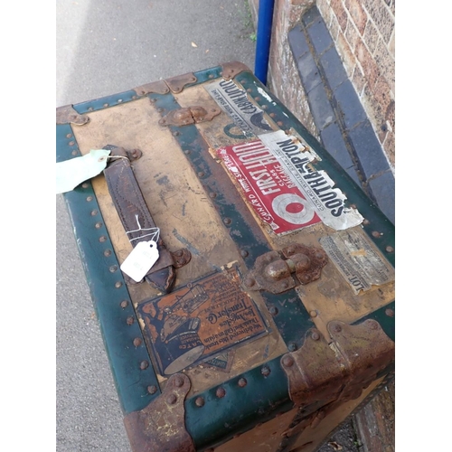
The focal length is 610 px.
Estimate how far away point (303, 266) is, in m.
0.782
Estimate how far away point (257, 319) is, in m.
0.757
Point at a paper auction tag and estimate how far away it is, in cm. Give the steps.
Pixel: (80, 169)
Opposite edges: (56, 183), (110, 151)
Apparent size = sqrt((110 - 56)^2 + (183 - 151)^2) = 63 px
Actual size: about 9.5 cm
Depth = focal length * actual size / apparent size = 610 * 9.5 / 63 = 92.0 cm
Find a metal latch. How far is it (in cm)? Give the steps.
Pixel: (286, 268)
Opposite edges: (244, 282), (325, 256)
Apparent size = sqrt((325 - 244)^2 + (282 - 256)^2) = 85 px
Actual size: about 11.0 cm
Depth = focal length * actual size / apparent size = 610 * 11.0 / 85 = 78.9 cm
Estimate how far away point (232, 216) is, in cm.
84.8
